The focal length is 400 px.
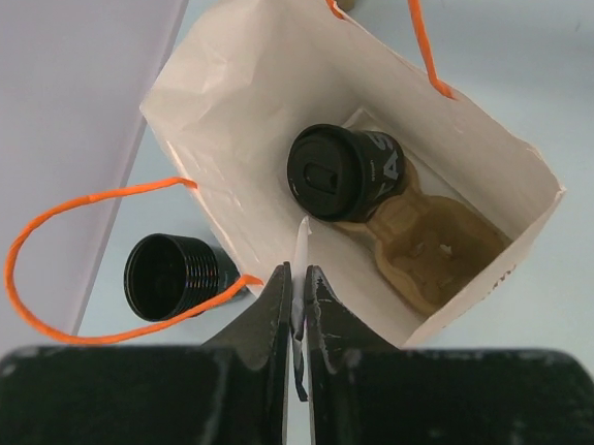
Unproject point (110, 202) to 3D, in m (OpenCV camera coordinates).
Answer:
(-0.309, -0.032, 0.670)

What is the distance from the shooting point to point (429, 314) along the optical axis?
0.36 m

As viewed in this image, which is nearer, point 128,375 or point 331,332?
point 128,375

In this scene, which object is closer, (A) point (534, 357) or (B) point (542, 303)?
(A) point (534, 357)

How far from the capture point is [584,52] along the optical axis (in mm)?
376

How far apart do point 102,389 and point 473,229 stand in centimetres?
39.1

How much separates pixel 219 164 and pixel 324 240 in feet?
0.39

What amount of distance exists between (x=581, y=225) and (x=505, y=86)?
156 mm

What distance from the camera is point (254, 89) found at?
0.30 meters

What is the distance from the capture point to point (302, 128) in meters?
0.39

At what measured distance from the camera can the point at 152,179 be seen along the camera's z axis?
628 mm

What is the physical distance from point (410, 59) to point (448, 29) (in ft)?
0.16

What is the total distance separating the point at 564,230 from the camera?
368 mm

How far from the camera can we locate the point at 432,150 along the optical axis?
33.0 cm

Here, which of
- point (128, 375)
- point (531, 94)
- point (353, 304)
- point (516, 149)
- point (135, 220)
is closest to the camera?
point (128, 375)

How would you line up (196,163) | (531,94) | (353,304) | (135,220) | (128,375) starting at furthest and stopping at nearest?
(135,220) → (531,94) → (353,304) → (196,163) → (128,375)

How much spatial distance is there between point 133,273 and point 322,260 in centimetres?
23.1

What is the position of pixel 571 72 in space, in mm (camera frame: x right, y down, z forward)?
(264, -144, 379)

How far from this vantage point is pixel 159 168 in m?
0.62

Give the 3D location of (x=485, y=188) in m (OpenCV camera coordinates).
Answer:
(0.137, -0.025, 0.291)

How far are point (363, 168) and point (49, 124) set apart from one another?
462 mm

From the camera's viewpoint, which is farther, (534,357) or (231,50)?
(231,50)

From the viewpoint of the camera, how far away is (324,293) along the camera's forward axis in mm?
108
